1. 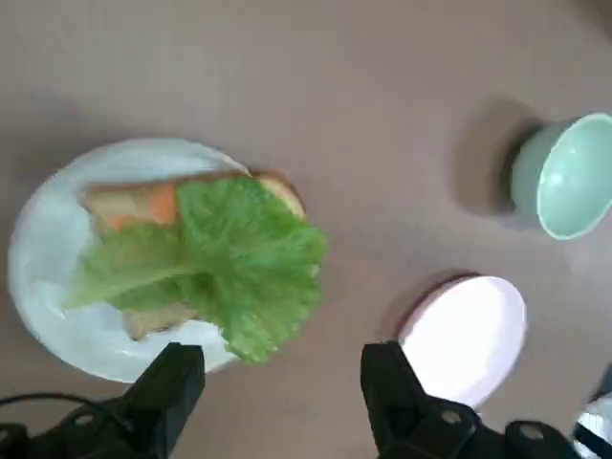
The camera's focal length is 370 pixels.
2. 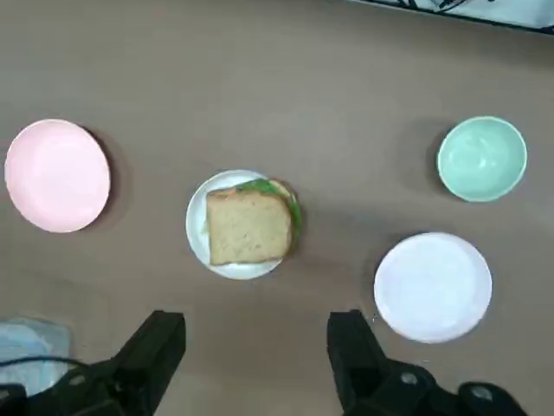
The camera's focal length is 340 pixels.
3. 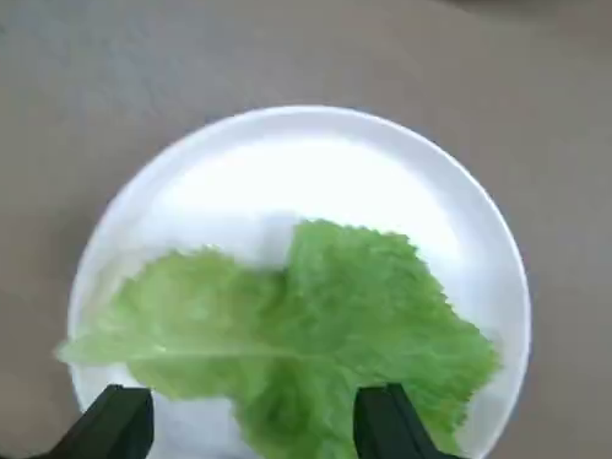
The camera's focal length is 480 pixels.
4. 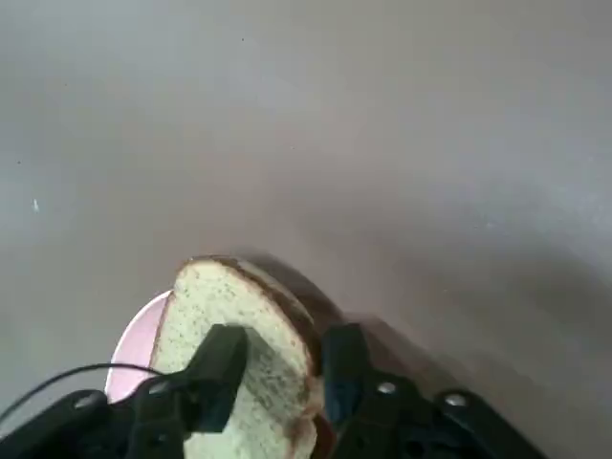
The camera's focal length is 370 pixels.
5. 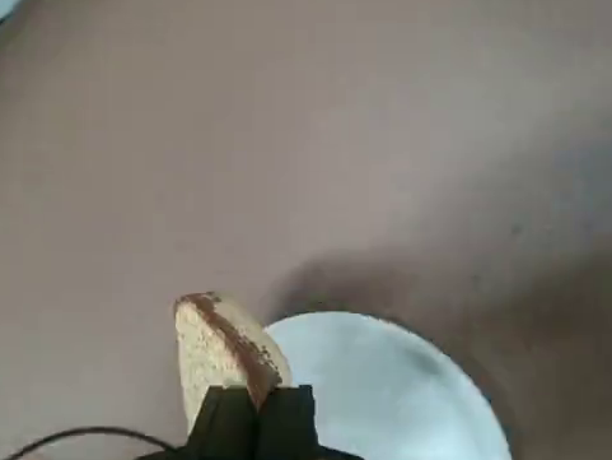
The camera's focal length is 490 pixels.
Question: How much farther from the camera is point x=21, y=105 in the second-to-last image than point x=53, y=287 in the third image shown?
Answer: 21.6 centimetres

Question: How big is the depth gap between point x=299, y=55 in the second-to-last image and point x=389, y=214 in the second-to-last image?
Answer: approx. 3.4 centimetres

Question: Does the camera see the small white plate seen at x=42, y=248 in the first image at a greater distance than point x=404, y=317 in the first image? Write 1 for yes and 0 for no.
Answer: 0

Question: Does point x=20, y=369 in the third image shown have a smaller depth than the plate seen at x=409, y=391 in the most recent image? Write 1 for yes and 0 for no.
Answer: 1

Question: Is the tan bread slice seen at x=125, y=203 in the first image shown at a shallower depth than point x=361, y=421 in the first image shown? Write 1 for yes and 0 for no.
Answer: 1

